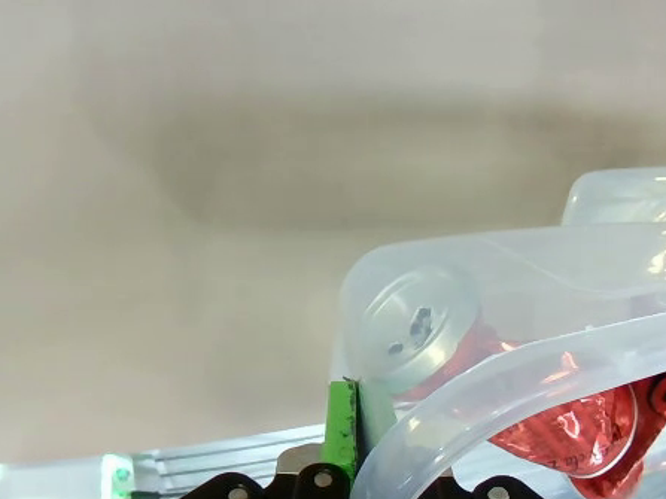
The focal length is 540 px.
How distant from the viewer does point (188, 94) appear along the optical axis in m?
0.282

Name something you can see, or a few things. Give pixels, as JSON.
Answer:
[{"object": "red can", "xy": [584, 422]}]

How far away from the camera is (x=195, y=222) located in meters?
0.317

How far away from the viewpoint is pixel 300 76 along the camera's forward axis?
0.954 ft

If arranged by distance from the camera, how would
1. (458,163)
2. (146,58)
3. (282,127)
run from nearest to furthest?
(146,58) → (282,127) → (458,163)

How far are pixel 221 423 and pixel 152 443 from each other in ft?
0.193

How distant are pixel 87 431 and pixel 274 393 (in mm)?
152

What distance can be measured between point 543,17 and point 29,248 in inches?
13.74

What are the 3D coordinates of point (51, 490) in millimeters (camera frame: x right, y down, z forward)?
(-294, 246, 468)

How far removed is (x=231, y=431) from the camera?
40.2 centimetres

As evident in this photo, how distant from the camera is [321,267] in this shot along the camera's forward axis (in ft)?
1.151

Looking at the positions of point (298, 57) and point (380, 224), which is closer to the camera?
point (298, 57)

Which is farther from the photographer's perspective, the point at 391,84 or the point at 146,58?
the point at 391,84

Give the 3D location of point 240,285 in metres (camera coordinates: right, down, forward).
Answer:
(-0.059, 0.023, 0.343)

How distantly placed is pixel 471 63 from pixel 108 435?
1.216 ft

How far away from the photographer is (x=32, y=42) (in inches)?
9.70

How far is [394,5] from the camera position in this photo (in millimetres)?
282

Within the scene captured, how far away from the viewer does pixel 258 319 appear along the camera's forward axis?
359 millimetres
